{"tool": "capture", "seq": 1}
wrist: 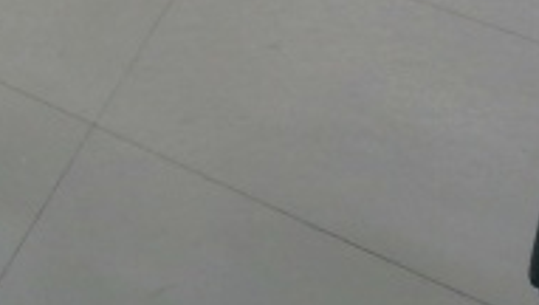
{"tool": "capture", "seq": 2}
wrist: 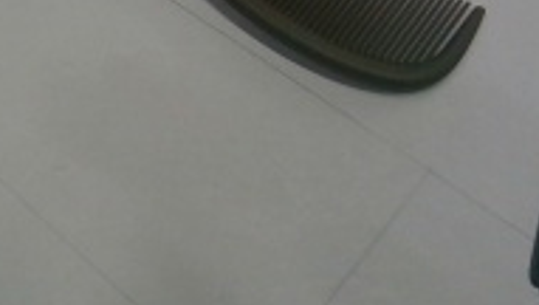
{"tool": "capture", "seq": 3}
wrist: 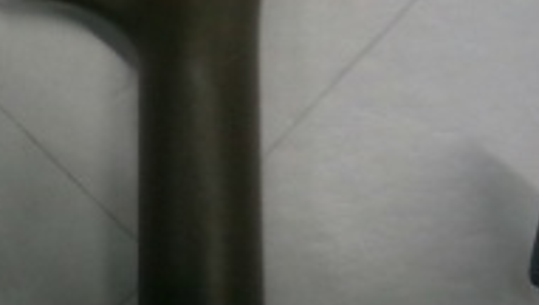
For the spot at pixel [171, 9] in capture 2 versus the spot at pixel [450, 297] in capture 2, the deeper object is the spot at pixel [171, 9] in capture 2.
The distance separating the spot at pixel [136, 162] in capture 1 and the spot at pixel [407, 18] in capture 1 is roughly 108 millimeters.
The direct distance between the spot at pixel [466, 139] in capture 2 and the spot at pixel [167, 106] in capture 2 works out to 100 millimeters.
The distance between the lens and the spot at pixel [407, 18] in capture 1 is 225 millimeters.
